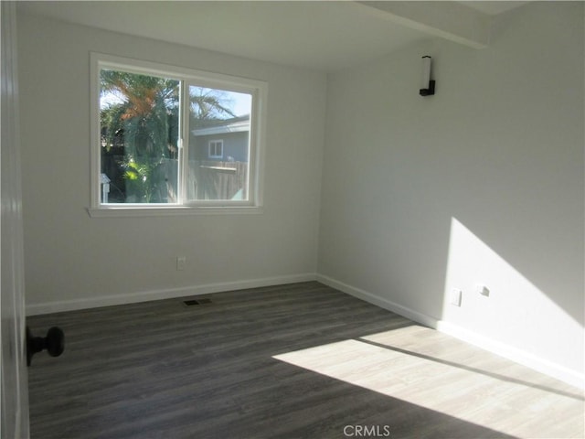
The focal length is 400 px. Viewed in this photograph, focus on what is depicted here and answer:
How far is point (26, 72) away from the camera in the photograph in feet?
10.4

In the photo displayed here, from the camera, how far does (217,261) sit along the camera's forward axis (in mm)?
4219

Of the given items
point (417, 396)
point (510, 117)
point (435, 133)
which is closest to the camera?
point (417, 396)

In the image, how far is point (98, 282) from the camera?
11.9ft

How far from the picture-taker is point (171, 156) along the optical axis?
3.96 meters

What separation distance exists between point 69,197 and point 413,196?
2.99 metres

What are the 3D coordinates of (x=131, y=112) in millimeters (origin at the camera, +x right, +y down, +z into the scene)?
(-1491, -992, 3730)

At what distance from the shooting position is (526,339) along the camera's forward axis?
2.82m

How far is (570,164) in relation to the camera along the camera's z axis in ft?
8.38

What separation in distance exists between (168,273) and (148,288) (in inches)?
9.0

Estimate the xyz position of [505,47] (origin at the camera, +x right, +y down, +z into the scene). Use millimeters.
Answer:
(1519, -1231, 2885)

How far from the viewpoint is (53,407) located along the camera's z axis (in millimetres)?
2129

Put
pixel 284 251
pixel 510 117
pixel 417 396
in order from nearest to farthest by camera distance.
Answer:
pixel 417 396
pixel 510 117
pixel 284 251

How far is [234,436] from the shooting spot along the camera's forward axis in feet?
6.40

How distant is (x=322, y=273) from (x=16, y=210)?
427 centimetres

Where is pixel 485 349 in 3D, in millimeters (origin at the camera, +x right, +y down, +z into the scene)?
(1461, 984, 3051)

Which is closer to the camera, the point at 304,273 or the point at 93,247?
the point at 93,247

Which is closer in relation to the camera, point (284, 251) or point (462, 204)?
point (462, 204)

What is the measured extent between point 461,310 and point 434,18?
7.21 feet

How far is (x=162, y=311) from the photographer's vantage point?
360cm

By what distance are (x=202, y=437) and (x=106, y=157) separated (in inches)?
105

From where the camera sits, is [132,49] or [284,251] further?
[284,251]

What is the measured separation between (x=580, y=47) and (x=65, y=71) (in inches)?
147
